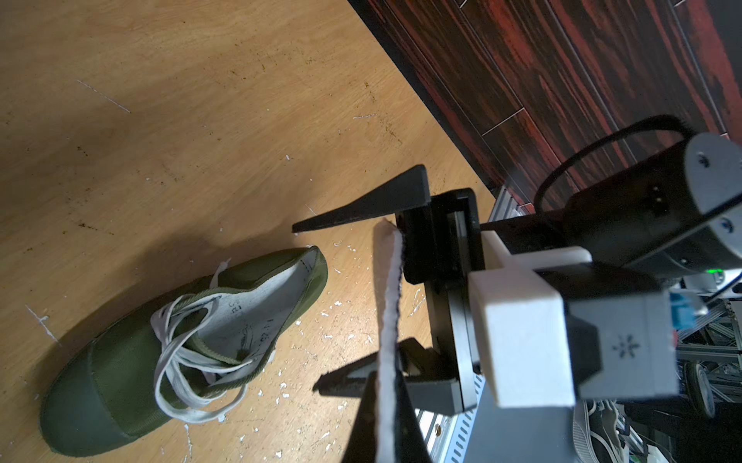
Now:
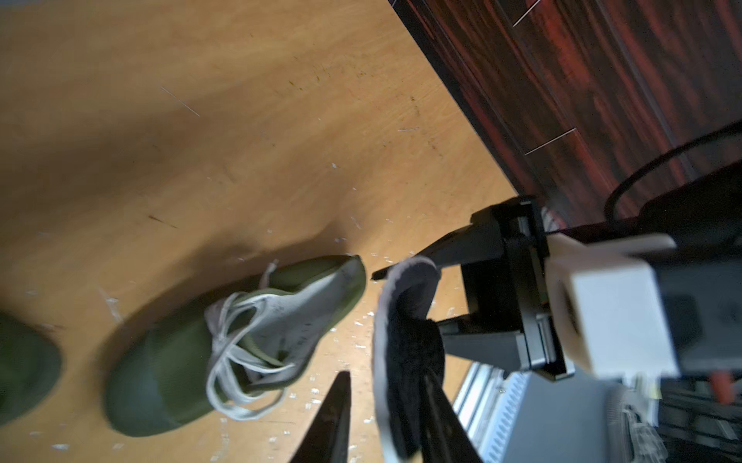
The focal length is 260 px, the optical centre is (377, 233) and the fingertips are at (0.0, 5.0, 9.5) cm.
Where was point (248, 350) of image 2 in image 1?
[200, 352]
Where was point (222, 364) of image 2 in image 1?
[172, 369]
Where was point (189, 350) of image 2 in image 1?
[137, 361]
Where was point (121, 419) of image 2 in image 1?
[66, 441]
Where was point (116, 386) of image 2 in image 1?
[55, 408]
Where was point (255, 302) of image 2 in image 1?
[205, 303]
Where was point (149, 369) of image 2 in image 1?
[92, 385]
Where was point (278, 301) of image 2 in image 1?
[234, 300]
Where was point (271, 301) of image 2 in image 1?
[223, 301]
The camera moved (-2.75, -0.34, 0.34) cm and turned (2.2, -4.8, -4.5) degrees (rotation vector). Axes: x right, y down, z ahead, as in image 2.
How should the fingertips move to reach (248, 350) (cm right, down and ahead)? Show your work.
In image 1: (200, 352)
Lens distortion: small
Corrected for the turn = (200, 352) rotated by (-2.2, 4.8, 4.5) degrees = (219, 345)
Parallax in x = 219 - 248 = -29 px
Pixels from centre = 219 - 377 = -158 px
Depth = (focal length * move right - pixels from centre * move ahead) / parallax = (260 * (-2.75) - (-158) * 0.34) / (-29) = (-715 - (-53.72)) / (-29) = -661.28 / (-29) = 22.8 cm
Right of the camera ~ -11.4 cm
Down from the camera ~ 9.6 cm
Offset = (right, down, depth) - fingertips = (-11.4, 9.6, 22.8) - (0.0, 5.0, 9.5) = (-11.4, 4.6, 13.3) cm
Between the fingers? no
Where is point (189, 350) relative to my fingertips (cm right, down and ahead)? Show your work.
In image 1: (137, 361)
Lens distortion: small
Corrected for the turn = (137, 361) rotated by (-2.2, 4.8, 4.5) degrees = (162, 346)
Parallax in x = 162 - 189 = -27 px
Pixels from centre = 162 - 377 = -215 px
Depth = (focal length * move right - pixels from centre * move ahead) / parallax = (260 * (-2.75) - (-215) * 0.34) / (-27) = (-715 - (-73.1)) / (-27) = -641.9 / (-27) = 23.8 cm
Right of the camera ~ -17.4 cm
Down from the camera ~ 10.1 cm
Offset = (right, down, depth) - fingertips = (-17.4, 10.1, 23.8) - (0.0, 5.0, 9.5) = (-17.4, 5.1, 14.3) cm
Between the fingers? no
